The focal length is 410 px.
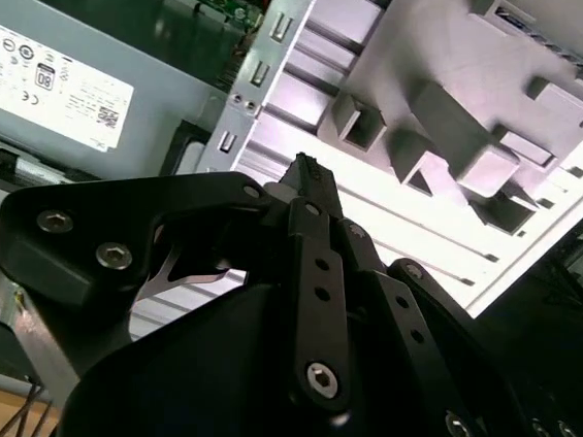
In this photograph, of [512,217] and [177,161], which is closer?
[177,161]

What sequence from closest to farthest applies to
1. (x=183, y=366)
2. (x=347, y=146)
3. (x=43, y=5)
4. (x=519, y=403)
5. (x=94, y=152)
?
1. (x=183, y=366)
2. (x=519, y=403)
3. (x=43, y=5)
4. (x=94, y=152)
5. (x=347, y=146)

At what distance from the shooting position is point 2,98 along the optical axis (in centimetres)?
20.2

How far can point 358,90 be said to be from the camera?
1.146 feet

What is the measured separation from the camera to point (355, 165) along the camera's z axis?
1.289 feet

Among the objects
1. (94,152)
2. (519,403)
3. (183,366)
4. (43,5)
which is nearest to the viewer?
(183,366)

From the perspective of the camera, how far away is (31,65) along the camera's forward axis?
194mm

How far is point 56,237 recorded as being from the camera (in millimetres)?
73

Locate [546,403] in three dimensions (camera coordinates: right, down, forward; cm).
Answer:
(5.6, 4.1, 9.2)

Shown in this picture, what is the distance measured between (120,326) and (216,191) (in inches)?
1.77

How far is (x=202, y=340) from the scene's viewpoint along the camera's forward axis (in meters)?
0.072

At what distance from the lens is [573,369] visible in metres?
1.767

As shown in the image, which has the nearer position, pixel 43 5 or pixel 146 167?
pixel 43 5

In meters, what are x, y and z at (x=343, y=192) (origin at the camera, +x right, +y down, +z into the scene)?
(0.051, -0.026, 0.411)

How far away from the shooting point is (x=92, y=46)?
0.619 ft

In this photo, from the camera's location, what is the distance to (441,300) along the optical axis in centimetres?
11.6

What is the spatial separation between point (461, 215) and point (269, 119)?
8.67 inches

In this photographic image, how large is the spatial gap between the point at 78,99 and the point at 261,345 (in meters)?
0.184

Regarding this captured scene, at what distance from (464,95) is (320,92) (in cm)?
12.3

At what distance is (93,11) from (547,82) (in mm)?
337

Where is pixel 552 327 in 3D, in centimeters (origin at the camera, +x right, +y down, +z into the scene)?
(101.2, 42.2, 161.5)

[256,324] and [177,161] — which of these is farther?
[177,161]

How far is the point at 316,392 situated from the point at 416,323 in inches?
1.45
